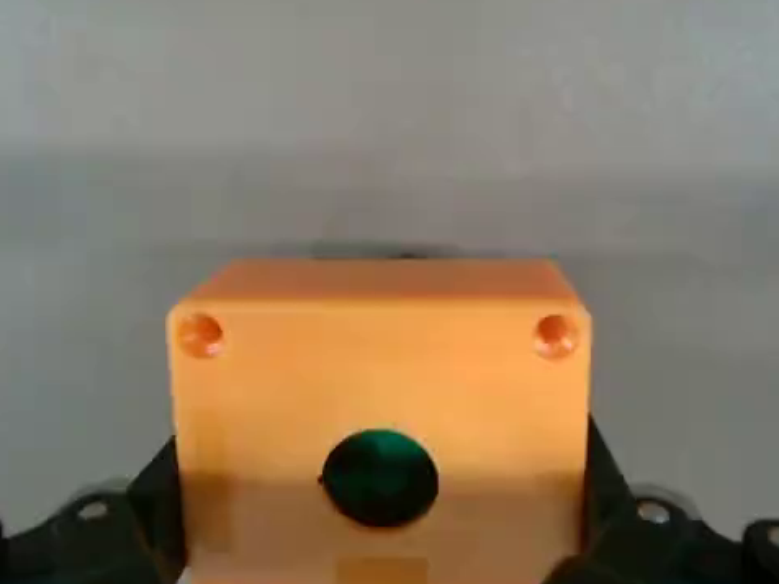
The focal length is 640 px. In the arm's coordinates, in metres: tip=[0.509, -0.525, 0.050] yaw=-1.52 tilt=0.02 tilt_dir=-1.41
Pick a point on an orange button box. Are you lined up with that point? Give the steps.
Orange button box: at (378, 393)
Where the gripper would land: (396, 427)
Offset right in the image ≈ -0.002 m
Offset up in the image ≈ 0.023 m
Image right, in the arm's axes = (cos(yaw), sin(yaw)) = (cos(-1.52), sin(-1.52)) = (0.051, -0.999)
Image up, in the arm's axes = (-sin(yaw), cos(yaw)) = (0.999, 0.051)
Move = offset right * image right + offset up * image up = -0.002 * (0.051, -0.999) + 0.023 * (0.999, 0.051) = (0.023, 0.003) m
Target = tip + move = (0.509, -0.525) + (0.023, 0.003) = (0.532, -0.522) m
Distance to move = sqrt(0.023^2 + 0.003^2) = 0.023 m
Lined up (within 0.02 m)? 0.023 >= 0.02, so no
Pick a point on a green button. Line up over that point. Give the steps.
Green button: at (382, 476)
Where the gripper would land: (396, 427)
Offset right in the image ≈ -0.002 m
Offset up in the image ≈ 0.006 m (measured in the arm's xy plane; from this camera angle, the point appears below the landing spot)
Image right, in the arm's axes = (cos(yaw), sin(yaw)) = (cos(-1.52), sin(-1.52)) = (0.051, -0.999)
Image up, in the arm's axes = (-sin(yaw), cos(yaw)) = (0.999, 0.051)
Move = offset right * image right + offset up * image up = -0.002 * (0.051, -0.999) + 0.006 * (0.999, 0.051) = (0.006, 0.002) m
Target = tip + move = (0.509, -0.525) + (0.006, 0.002) = (0.515, -0.523) m
Distance to move = sqrt(0.006^2 + 0.002^2) = 0.006 m
Lined up before moving (within 0.02 m)? 0.006 < 0.02, so yes
